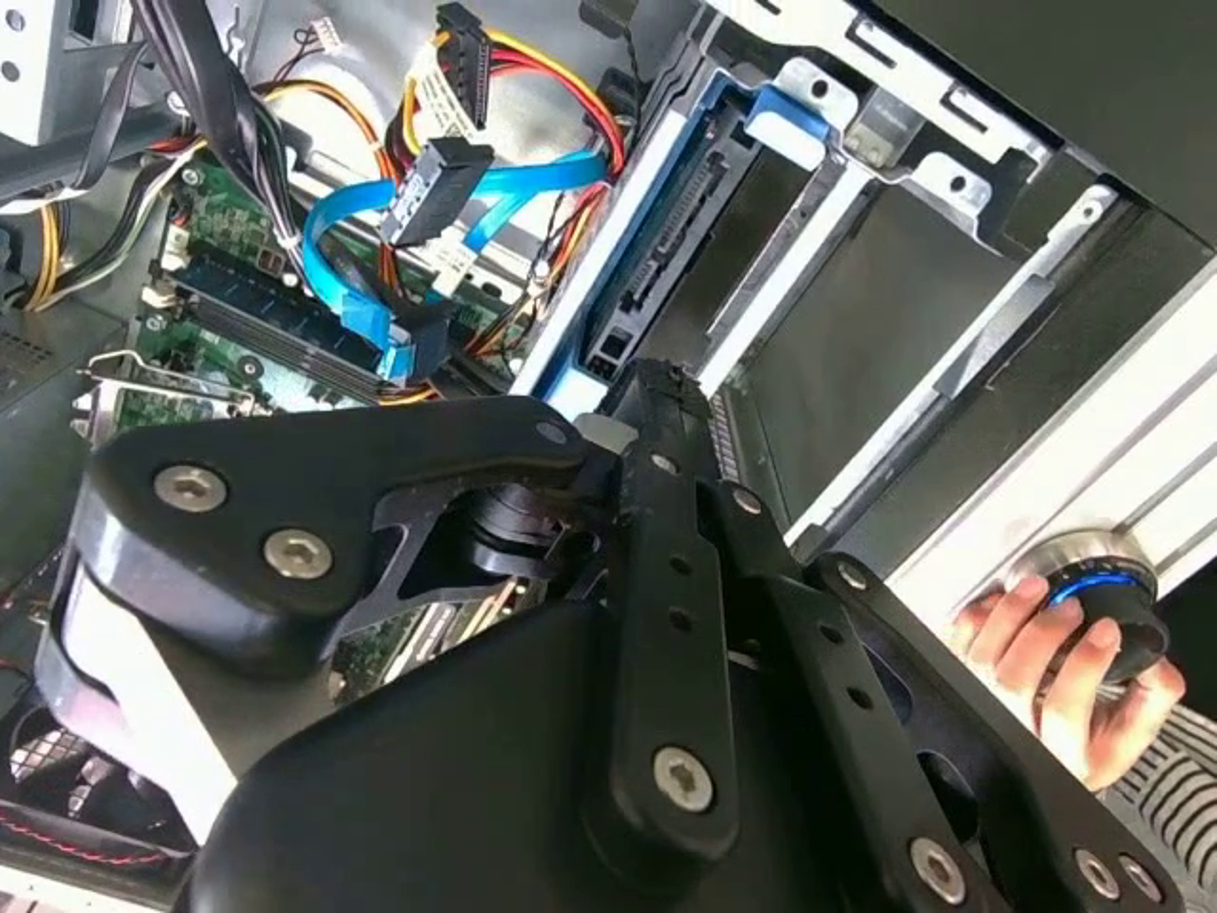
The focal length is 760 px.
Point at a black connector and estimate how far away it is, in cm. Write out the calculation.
Pixel: (449, 166)
Opposite edges: (400, 246), (466, 142)
Size in the image = sqrt((466 - 400)^2 + (246 - 142)^2) = 123 px
Actual size ≈ 2.4 cm
Depth = focal length * actual size / size in the image = 760 * 2.4 / 123 = 14.8 cm
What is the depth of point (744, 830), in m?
0.07
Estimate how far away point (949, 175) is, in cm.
15.6
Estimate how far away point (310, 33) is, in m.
0.28
